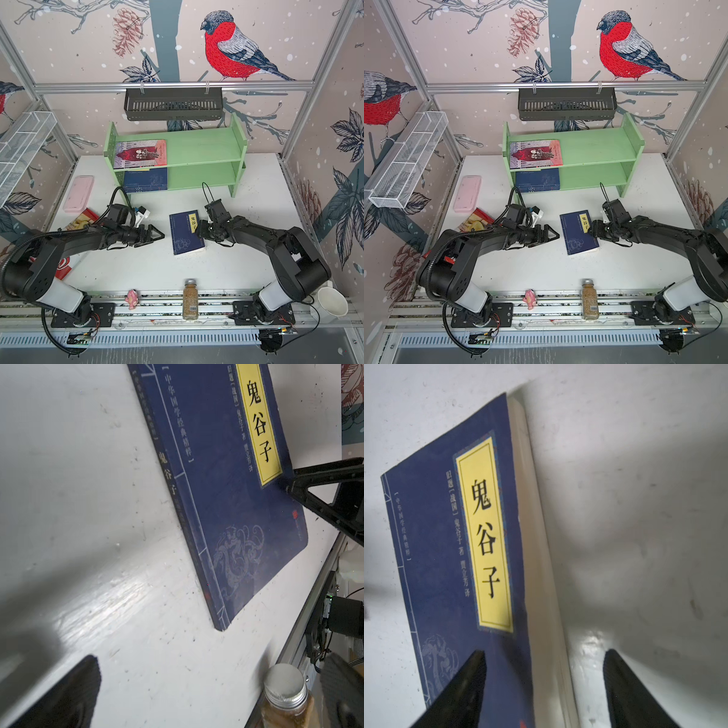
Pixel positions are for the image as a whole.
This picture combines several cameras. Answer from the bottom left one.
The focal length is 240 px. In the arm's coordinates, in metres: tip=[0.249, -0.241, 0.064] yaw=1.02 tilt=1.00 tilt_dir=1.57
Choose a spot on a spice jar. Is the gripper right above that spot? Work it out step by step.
Spice jar: pixel (285, 697)
Going straight down, the gripper lands at: (128, 632)
Error right in the image ≈ 0.157 m
Error up in the image ≈ -0.107 m
Image right, in the arm's axes = (cos(yaw), sin(yaw)) = (cos(1.02), sin(1.02)) = (0.523, 0.852)
Image up, in the arm's axes = (-sin(yaw), cos(yaw)) = (-0.852, 0.523)
Move = error right × image right + error up × image up = 0.157 × (0.523, 0.852) + (-0.107) × (-0.852, 0.523) = (0.173, 0.078) m
New position = tip + move = (0.249, -0.241) + (0.173, 0.078) = (0.422, -0.163) m
Length of the move = √(0.173² + 0.078²) = 0.190 m
Lined up (within 0.02 m)? 0.190 ≥ 0.02, so no
